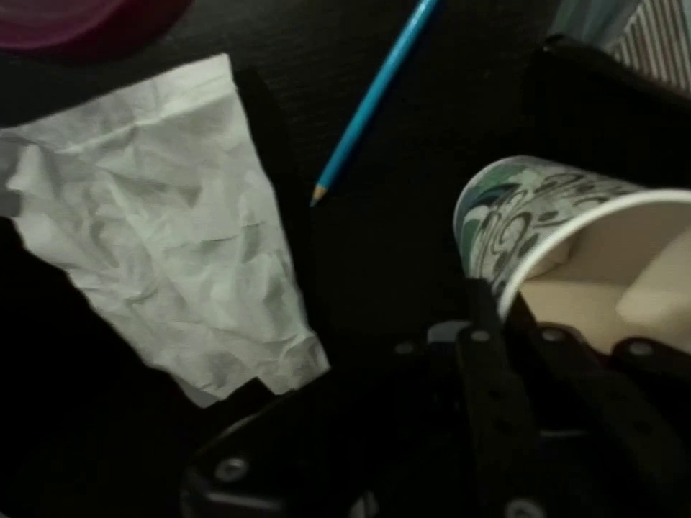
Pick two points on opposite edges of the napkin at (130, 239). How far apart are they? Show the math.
Actual span: about 18.2 cm
Endpoints: (84, 104), (180, 385)
Span in the image = sqrt((180 - 84)^2 + (385 - 104)^2) = 297 px
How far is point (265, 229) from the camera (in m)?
0.291
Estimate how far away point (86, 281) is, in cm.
32.9
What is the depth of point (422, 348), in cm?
12.3
